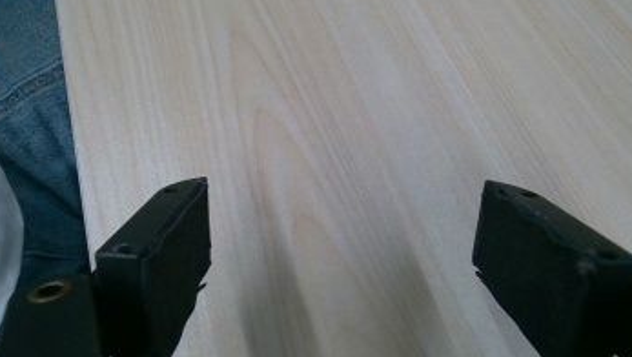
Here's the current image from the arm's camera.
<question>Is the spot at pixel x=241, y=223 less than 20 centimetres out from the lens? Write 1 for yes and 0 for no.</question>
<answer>1</answer>
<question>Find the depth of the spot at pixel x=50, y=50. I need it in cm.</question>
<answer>Somewhere near 26.2 centimetres.</answer>
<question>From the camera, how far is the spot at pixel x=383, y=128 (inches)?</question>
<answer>The spot at pixel x=383, y=128 sits about 5.7 inches away.</answer>
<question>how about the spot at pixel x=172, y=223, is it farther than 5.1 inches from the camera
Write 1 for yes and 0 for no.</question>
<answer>0</answer>
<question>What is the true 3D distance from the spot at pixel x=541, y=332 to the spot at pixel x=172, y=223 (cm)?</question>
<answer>7.2 centimetres</answer>
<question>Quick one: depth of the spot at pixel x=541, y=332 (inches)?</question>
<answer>Estimated at 2.9 inches.</answer>
